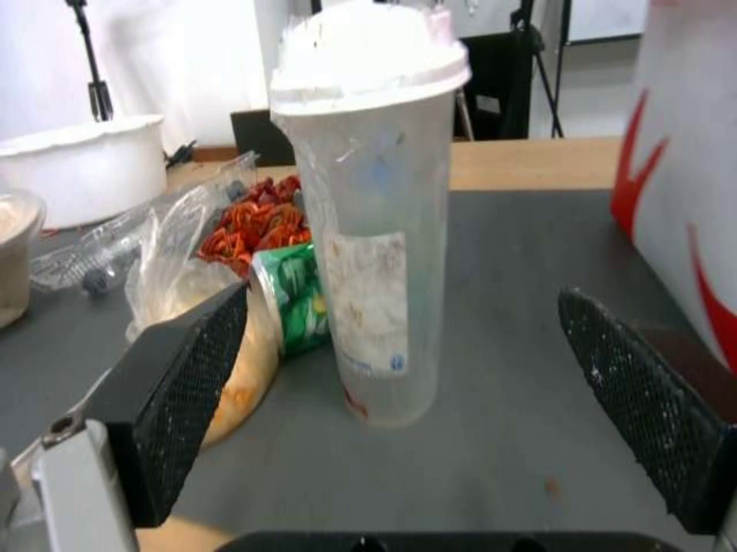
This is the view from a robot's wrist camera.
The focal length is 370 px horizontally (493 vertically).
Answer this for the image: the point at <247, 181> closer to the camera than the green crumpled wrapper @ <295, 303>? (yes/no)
no
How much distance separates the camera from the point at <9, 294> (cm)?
approximately 32cm
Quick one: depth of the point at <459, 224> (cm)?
approximately 40cm
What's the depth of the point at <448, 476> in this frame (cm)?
approximately 18cm
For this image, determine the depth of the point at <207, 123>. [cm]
approximately 81cm
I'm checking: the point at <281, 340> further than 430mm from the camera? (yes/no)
no
